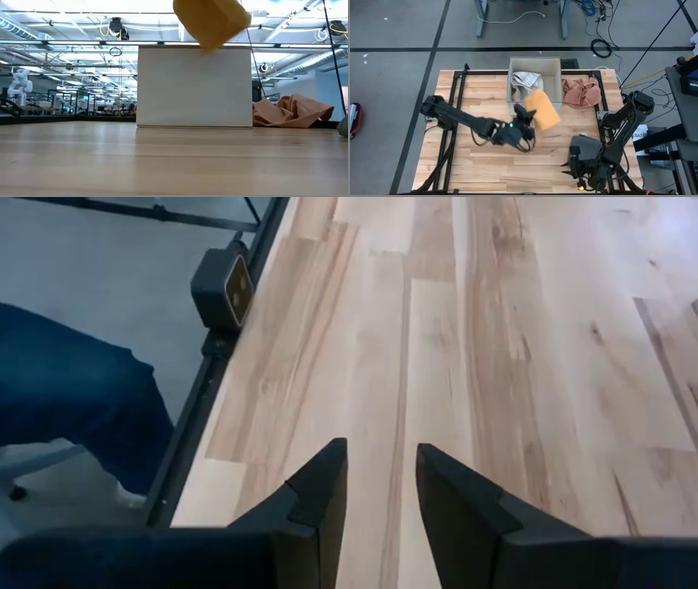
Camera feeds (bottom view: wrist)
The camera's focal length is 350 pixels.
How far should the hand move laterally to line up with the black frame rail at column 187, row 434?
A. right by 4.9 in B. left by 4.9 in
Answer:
B. left by 4.9 in
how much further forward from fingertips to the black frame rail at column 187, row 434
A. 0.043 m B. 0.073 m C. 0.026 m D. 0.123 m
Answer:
D. 0.123 m
